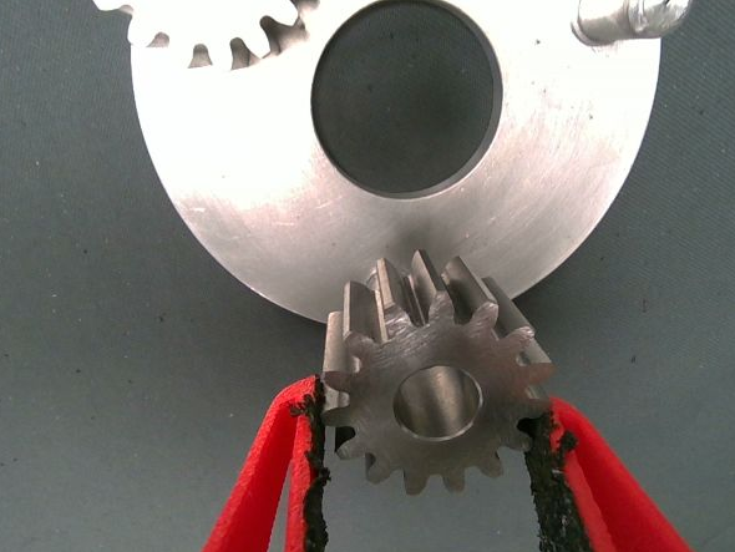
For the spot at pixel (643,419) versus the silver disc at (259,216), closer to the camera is the silver disc at (259,216).
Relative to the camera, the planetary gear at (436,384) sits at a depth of 3.6 inches.
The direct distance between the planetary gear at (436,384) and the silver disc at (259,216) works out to 2.8 inches.
